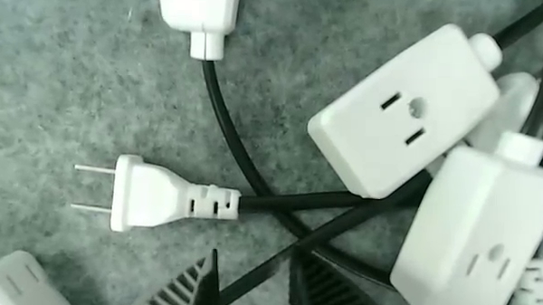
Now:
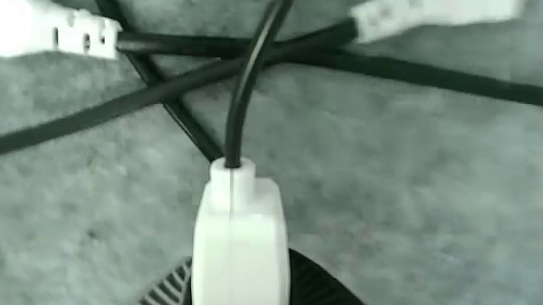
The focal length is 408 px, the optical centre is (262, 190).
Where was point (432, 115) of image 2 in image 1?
hidden
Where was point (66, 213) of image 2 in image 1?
out of view
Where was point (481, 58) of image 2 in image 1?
hidden
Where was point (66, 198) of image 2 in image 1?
out of view
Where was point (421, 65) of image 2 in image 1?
hidden
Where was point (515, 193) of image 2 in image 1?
out of view
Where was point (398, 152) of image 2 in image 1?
hidden
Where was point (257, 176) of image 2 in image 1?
hidden
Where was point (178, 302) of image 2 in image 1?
on the gripper
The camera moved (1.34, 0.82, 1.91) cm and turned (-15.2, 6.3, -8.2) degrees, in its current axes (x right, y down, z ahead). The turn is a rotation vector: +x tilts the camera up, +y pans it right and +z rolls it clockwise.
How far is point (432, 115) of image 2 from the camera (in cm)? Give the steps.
Same point in image 1: hidden, so can't triangulate
Estimated depth ≈ 12.8 cm
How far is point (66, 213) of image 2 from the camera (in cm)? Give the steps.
Same point in image 1: out of view, so can't triangulate
Estimated depth ≈ 13.3 cm
